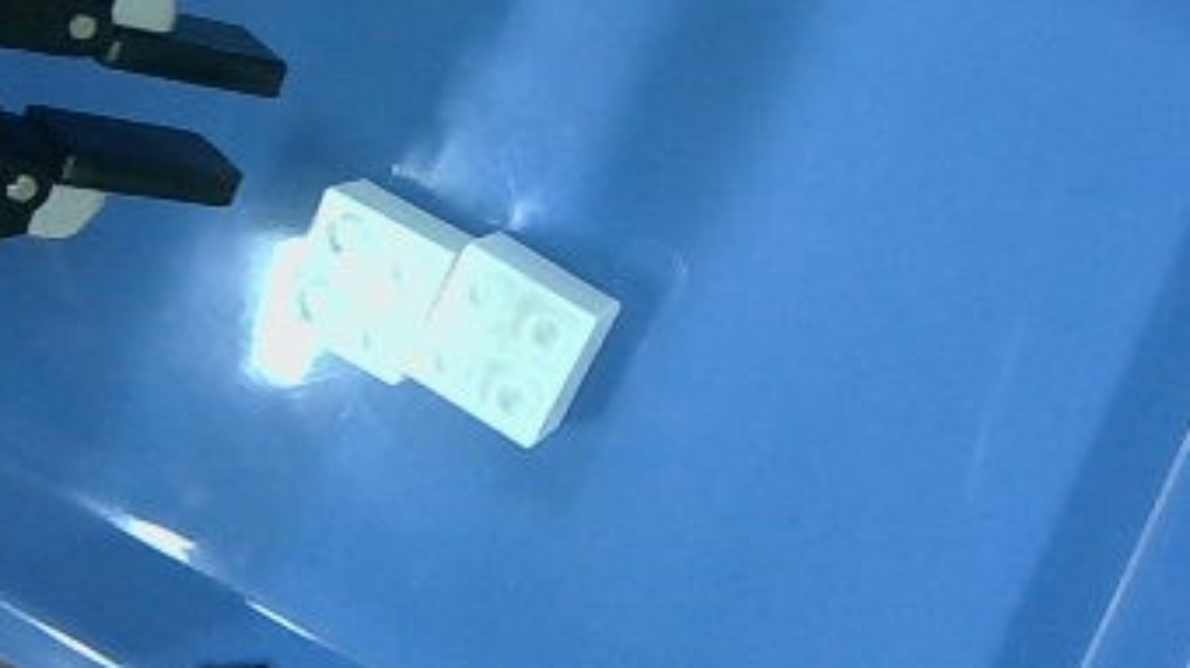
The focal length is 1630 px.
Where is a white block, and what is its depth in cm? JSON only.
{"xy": [516, 330], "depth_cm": 33.3}
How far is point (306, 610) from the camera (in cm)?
36.8
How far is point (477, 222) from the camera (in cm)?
35.5
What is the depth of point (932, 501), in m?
0.333
